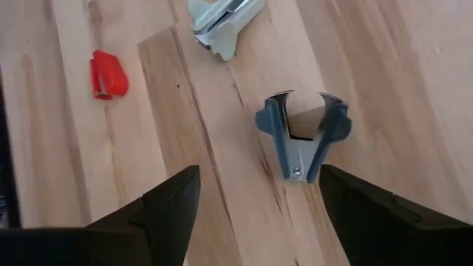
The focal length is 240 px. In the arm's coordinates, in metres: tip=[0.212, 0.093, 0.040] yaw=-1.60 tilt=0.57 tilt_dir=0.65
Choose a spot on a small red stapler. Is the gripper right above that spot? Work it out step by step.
Small red stapler: pixel (107, 74)
Going straight down, the gripper lands at: (284, 168)
Gap right in the picture ≈ -0.144 m
Gap up in the picture ≈ 0.075 m
Picture right, in the arm's axes = (cos(yaw), sin(yaw)) = (cos(-1.60), sin(-1.60)) = (-0.029, -1.000)
Picture up, in the arm's axes = (-sin(yaw), cos(yaw)) = (1.000, -0.029)
Move = gap right × picture right + gap up × picture up = -0.144 × (-0.029, -1.000) + 0.075 × (1.000, -0.029) = (0.079, 0.142) m
New position = tip + move = (0.212, 0.093) + (0.079, 0.142) = (0.291, 0.235) m
Length of the move = √(0.079² + 0.142²) = 0.162 m
Lined up (within 0.02 m)? 0.162 ≥ 0.02, so no
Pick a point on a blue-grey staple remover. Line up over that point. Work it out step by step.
Blue-grey staple remover: pixel (298, 157)
Going straight down, the gripper lands at: (284, 168)
Gap right in the picture ≈ 0.008 m
Gap up in the picture ≈ 0.007 m
Picture right, in the arm's axes = (cos(yaw), sin(yaw)) = (cos(-1.60), sin(-1.60)) = (-0.029, -1.000)
Picture up, in the arm's axes = (-sin(yaw), cos(yaw)) = (1.000, -0.029)
Move = gap right × picture right + gap up × picture up = 0.008 × (-0.029, -1.000) + 0.007 × (1.000, -0.029) = (0.007, -0.008) m
New position = tip + move = (0.212, 0.093) + (0.007, -0.008) = (0.219, 0.085) m
Length of the move = √(0.007² + (-0.008)²) = 0.011 m
Lined up to begin with (within 0.02 m)? 0.011 < 0.02, so yes
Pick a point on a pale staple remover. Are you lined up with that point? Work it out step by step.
Pale staple remover: pixel (221, 21)
Going straight down, the gripper lands at: (284, 168)
Gap right in the picture ≈ -0.037 m
Gap up in the picture ≈ 0.094 m
Picture right, in the arm's axes = (cos(yaw), sin(yaw)) = (cos(-1.60), sin(-1.60)) = (-0.029, -1.000)
Picture up, in the arm's axes = (-sin(yaw), cos(yaw)) = (1.000, -0.029)
Move = gap right × picture right + gap up × picture up = -0.037 × (-0.029, -1.000) + 0.094 × (1.000, -0.029) = (0.095, 0.034) m
New position = tip + move = (0.212, 0.093) + (0.095, 0.034) = (0.307, 0.127) m
Length of the move = √(0.095² + 0.034²) = 0.101 m
Lined up (within 0.02 m)? 0.101 ≥ 0.02, so no
